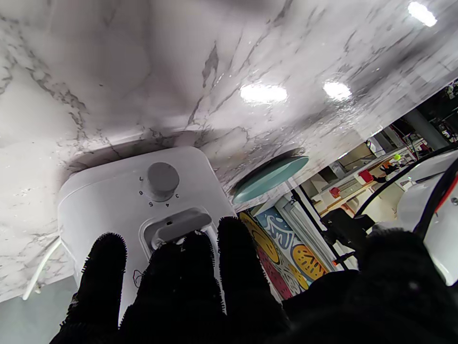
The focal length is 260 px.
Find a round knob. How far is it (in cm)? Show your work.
Pixel: (161, 180)
Edges: (151, 198), (169, 164)
Size in the image = √((169 − 151)² + (198 − 164)²) = 38 px
True size ≈ 2.8 cm
Distance = focal length × true size / size in the image = 260 × 2.8 / 38 = 19.2 cm
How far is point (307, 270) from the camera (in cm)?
117.0
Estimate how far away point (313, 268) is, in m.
1.181
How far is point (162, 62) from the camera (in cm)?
15.7
